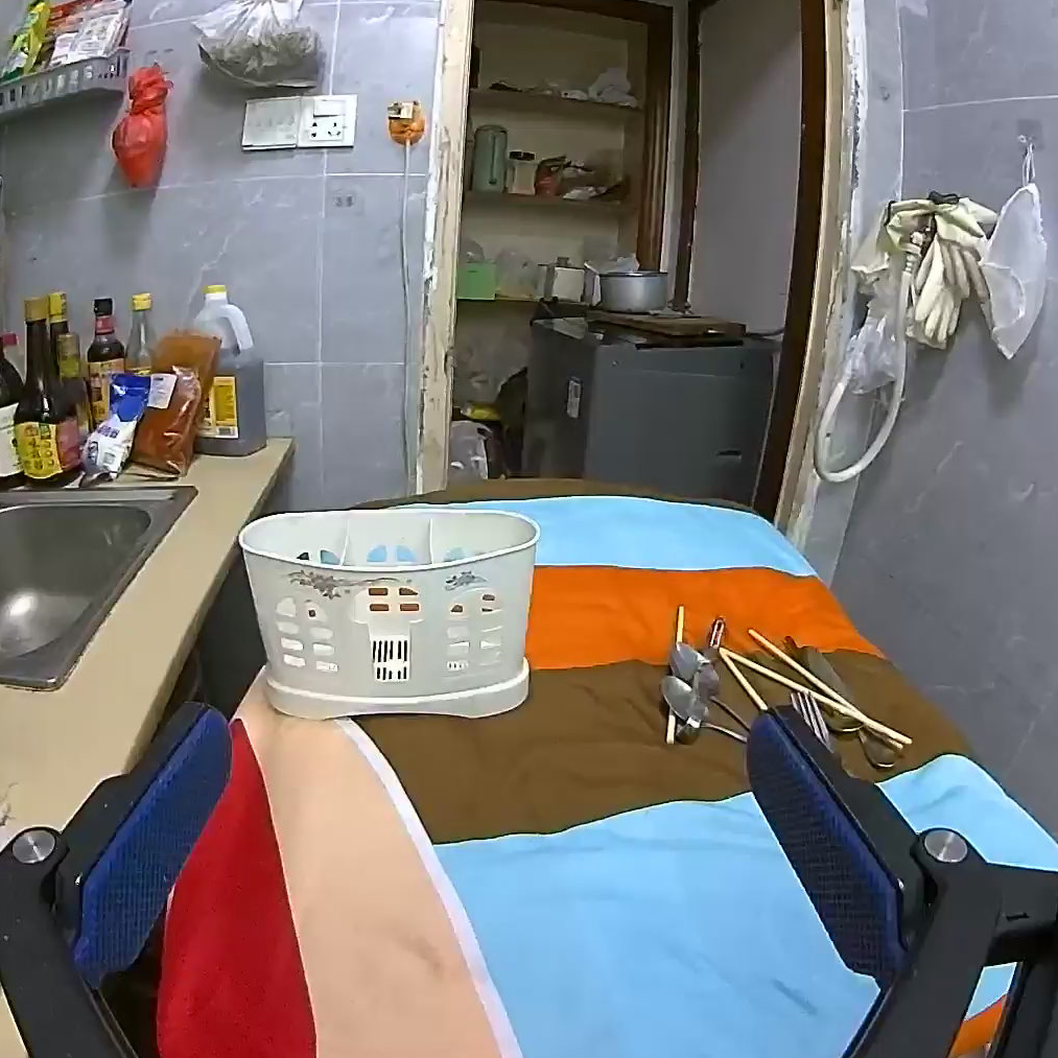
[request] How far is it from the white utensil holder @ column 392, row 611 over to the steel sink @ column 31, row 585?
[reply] 66.9 cm
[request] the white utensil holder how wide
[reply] 17.5 cm
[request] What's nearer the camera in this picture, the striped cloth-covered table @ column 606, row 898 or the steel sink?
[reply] The striped cloth-covered table
